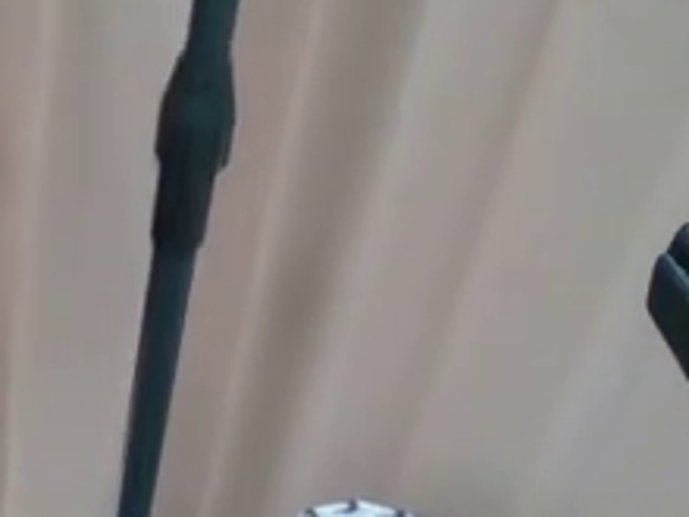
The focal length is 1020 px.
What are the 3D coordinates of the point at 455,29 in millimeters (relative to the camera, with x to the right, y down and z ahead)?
(68, -144, 658)

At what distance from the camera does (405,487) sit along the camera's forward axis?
912 millimetres

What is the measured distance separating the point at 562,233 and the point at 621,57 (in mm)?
138

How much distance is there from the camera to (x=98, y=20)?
2.082ft

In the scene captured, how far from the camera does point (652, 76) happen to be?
0.696m

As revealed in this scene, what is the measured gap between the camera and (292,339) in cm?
79.6

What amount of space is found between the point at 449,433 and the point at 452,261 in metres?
0.190

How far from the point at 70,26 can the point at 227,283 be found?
0.224 metres

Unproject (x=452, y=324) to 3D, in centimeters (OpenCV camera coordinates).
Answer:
(8.2, 5.2, 80.5)

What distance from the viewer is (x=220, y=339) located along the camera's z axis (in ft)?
2.588

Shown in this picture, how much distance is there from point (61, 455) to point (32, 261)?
0.215 m

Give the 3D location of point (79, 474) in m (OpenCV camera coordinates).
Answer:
(-0.238, 0.195, 0.882)

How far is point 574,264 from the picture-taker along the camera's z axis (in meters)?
0.785

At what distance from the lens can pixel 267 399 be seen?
83.0 cm

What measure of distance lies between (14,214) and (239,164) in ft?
0.561

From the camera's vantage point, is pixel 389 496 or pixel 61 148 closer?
pixel 61 148

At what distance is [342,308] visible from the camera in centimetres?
78.2

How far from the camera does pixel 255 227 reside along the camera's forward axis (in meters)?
0.730

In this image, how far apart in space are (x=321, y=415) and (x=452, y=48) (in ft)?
1.093
